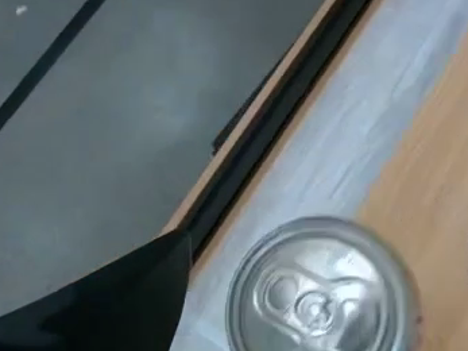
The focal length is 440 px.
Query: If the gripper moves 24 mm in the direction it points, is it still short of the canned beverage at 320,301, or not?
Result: no
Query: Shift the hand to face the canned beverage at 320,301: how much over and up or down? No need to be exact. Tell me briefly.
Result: Adjust 0 mm left and 25 mm down.
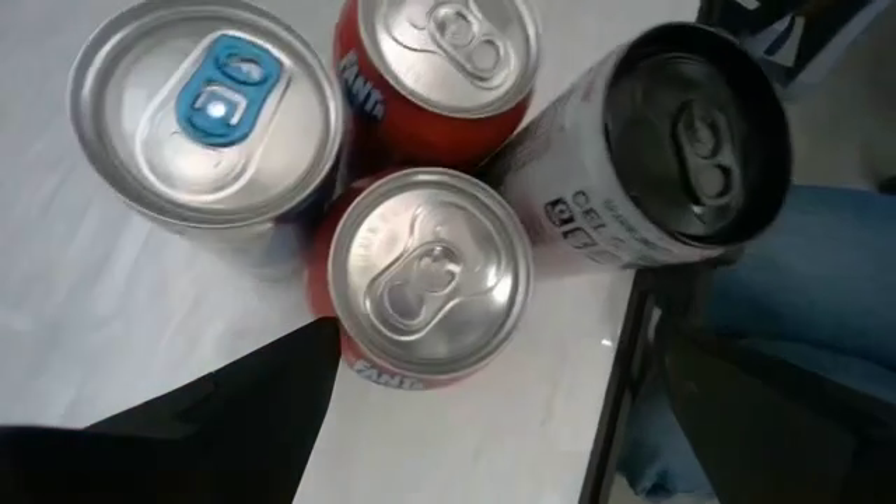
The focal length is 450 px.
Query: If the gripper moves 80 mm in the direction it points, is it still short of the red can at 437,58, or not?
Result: no
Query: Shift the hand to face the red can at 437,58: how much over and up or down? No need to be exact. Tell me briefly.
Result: Adjust 14 mm left and 64 mm up.
